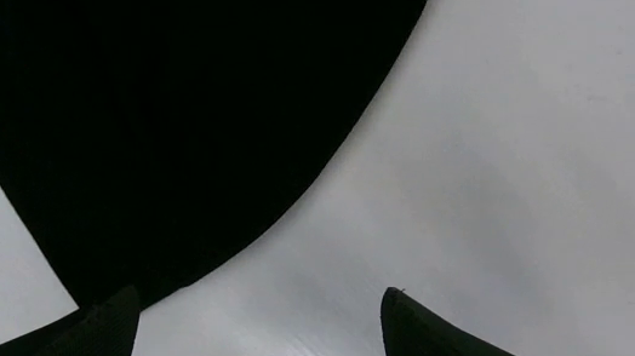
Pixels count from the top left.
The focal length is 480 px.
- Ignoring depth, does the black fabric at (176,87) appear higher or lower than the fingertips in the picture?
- higher
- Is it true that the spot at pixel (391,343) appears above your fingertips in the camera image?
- no
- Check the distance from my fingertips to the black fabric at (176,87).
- 5.4 in
